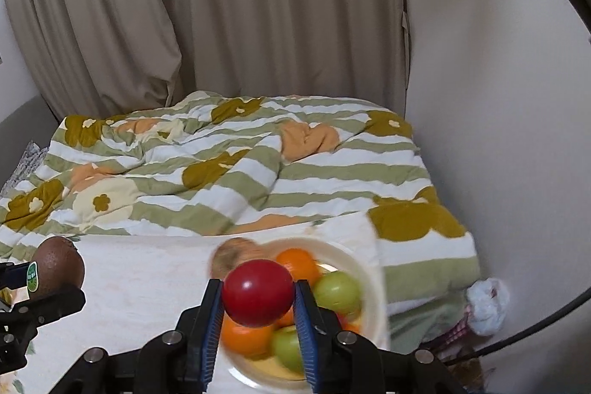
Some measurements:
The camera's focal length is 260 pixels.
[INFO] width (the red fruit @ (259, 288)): 3 cm
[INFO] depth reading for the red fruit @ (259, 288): 10 cm
